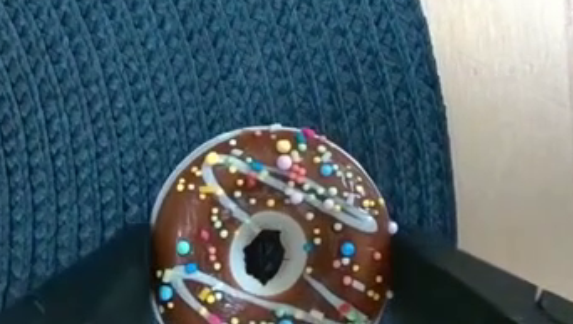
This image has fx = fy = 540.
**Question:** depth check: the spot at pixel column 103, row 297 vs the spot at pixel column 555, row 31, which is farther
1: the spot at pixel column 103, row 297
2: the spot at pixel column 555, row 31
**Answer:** 2

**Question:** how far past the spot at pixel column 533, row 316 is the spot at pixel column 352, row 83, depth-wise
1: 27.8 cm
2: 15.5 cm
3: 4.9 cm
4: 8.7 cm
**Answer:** 3

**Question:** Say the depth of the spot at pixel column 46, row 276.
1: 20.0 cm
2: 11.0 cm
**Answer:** 2

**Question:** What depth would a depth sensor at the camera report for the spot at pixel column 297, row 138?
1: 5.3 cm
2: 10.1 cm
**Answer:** 2

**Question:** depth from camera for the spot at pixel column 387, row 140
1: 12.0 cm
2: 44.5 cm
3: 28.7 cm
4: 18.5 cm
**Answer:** 1

